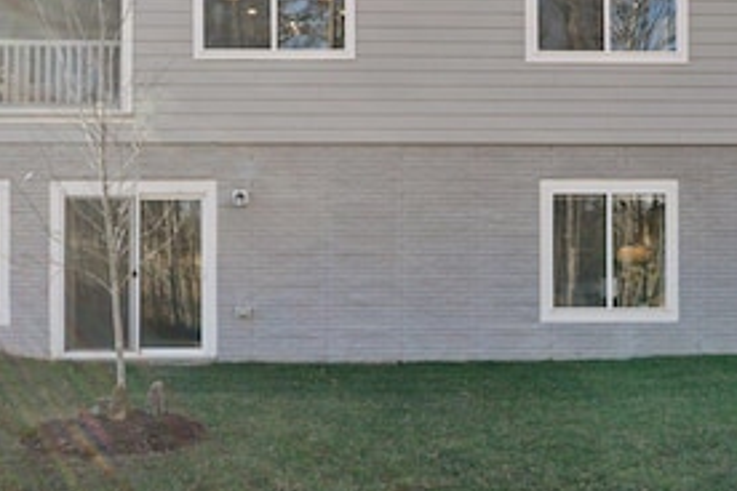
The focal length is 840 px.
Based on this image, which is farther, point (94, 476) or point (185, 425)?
point (185, 425)

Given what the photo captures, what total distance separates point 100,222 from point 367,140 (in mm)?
2988

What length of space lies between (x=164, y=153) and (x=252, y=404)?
3044mm

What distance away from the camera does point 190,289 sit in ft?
29.7

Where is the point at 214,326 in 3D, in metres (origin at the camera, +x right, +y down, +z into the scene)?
(-1.65, 0.85, 9.07)

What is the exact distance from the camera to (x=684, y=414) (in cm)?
698

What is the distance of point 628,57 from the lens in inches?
356

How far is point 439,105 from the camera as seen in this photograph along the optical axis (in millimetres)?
8987

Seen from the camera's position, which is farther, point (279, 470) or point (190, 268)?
point (190, 268)

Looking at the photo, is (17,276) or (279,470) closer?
(279,470)

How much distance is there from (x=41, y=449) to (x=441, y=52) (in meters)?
5.58

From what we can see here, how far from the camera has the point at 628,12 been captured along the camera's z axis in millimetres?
9076

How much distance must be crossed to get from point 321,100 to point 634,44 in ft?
11.4

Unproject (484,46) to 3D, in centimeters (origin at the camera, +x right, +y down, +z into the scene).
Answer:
(126, -218, 898)

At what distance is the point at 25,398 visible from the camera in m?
7.28

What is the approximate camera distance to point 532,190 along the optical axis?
9.12 meters

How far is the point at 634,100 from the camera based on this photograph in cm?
909

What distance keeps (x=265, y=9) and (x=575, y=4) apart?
3399mm

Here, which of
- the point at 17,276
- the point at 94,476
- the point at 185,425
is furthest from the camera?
the point at 17,276

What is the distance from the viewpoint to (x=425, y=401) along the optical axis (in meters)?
7.48

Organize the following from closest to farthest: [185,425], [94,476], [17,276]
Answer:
[94,476]
[185,425]
[17,276]

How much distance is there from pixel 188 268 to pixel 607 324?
4.59 metres

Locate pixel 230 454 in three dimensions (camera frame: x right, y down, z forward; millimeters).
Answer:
(-943, 1417, 5843)
